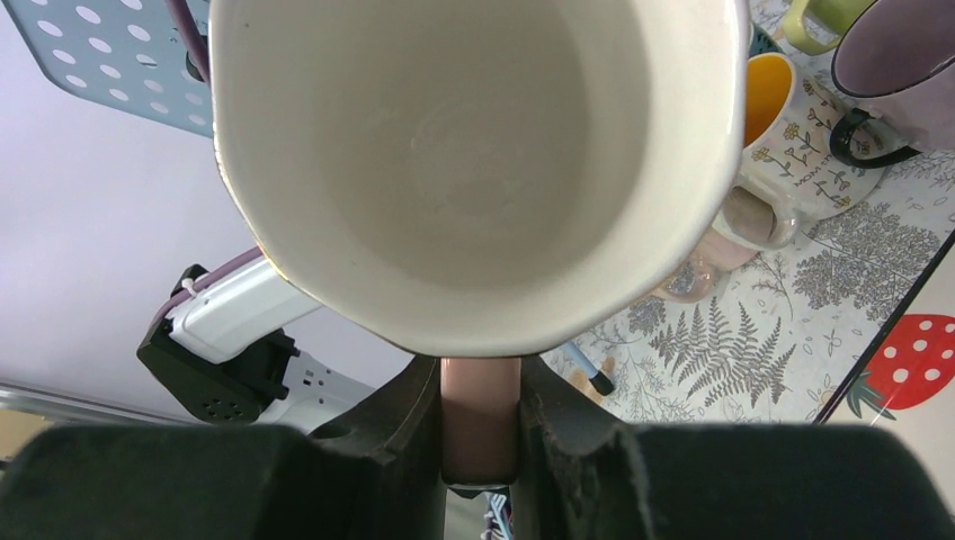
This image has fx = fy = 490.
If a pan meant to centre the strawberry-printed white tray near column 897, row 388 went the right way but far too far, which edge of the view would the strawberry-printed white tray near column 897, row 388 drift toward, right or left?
left
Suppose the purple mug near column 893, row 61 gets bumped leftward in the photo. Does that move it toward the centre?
yes
